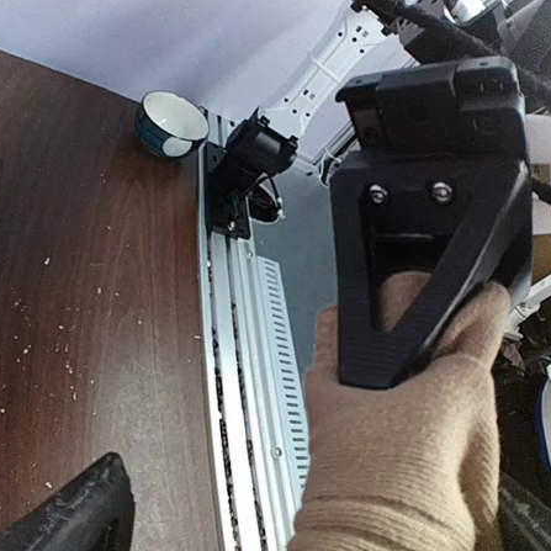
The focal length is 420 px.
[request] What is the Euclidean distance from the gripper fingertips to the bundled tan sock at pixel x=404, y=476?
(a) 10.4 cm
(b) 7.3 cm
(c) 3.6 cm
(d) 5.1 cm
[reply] (c)
